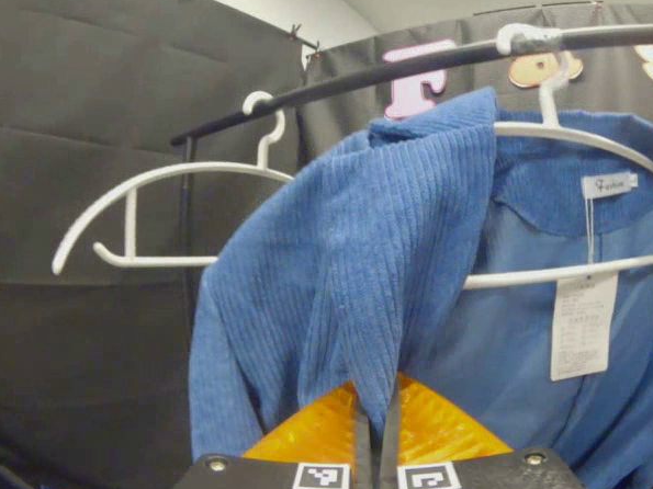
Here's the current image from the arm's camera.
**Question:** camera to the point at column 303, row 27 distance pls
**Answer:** roughly 51.2 inches

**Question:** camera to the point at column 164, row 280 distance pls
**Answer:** roughly 35.0 inches

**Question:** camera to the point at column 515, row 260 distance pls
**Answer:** roughly 7.9 inches

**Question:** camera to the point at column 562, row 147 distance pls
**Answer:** roughly 7.3 inches

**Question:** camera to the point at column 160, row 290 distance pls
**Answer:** roughly 34.7 inches

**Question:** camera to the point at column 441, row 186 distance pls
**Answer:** roughly 5.4 inches

